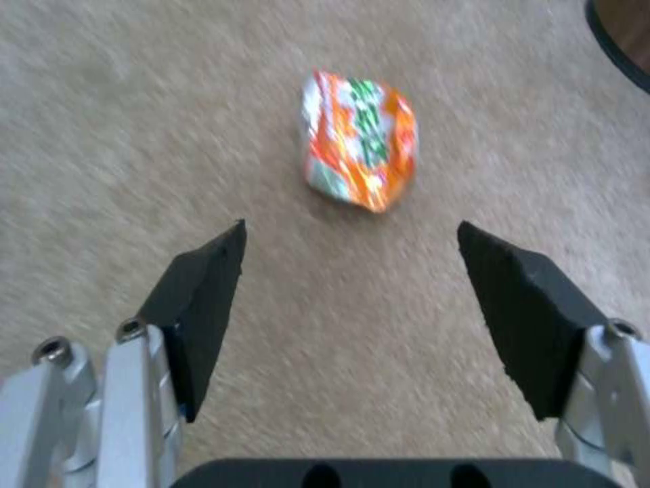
distance from camera to the surface at x=294, y=407?
Answer:
approx. 0.220 meters
What's the range from the camera to the surface at x=46, y=217?
Answer:
approx. 0.233 meters
Find the distance between the surface at x=314, y=150 and the surface at x=116, y=123.
Answer:
approx. 0.165 meters
